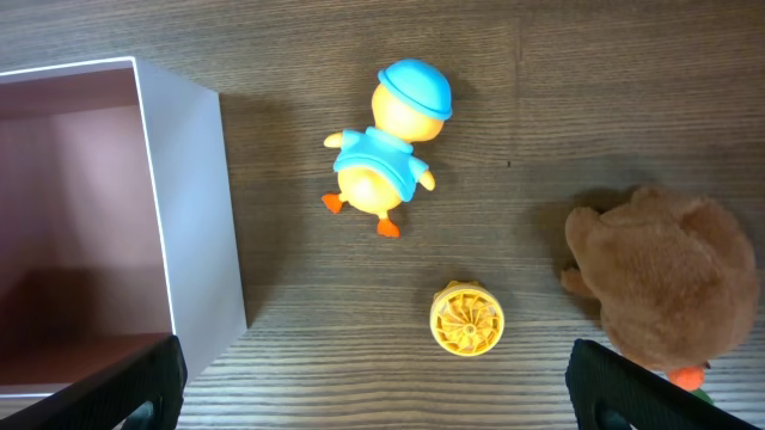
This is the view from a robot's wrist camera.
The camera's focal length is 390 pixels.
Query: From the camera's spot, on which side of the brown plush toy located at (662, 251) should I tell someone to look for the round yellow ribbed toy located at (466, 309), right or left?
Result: Left.
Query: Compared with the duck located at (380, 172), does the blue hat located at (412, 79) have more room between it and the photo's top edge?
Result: No.
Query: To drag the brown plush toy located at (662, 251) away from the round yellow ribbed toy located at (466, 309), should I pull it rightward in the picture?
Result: Yes.
